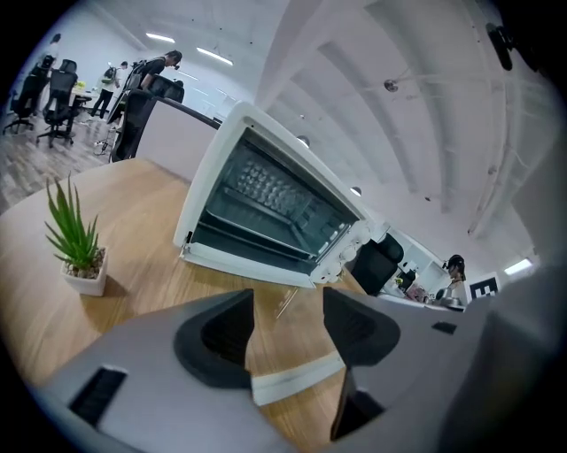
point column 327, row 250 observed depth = 35 centimetres
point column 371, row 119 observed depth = 254 centimetres
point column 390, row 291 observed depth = 112 centimetres
